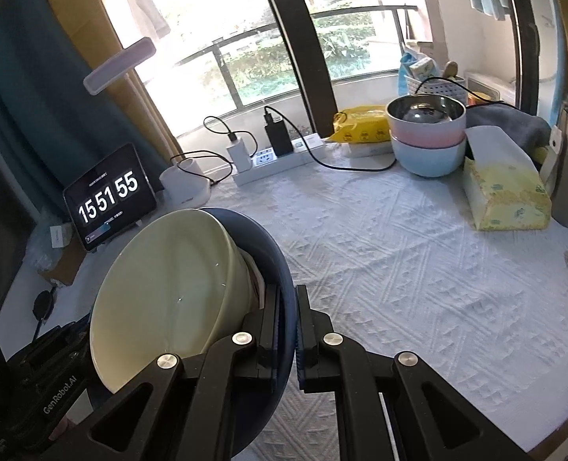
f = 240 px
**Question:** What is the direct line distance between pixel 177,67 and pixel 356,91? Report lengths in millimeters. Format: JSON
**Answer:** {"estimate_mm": 1442}

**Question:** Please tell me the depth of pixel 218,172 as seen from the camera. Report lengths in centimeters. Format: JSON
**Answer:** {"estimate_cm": 52.7}

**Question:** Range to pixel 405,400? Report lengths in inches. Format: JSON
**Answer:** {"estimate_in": 1.9}

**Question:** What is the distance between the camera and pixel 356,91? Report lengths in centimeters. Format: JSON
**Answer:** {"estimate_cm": 163.5}

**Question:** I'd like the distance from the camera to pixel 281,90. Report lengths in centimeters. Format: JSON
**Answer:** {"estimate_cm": 172.5}

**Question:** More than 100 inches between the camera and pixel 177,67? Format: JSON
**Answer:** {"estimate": false}

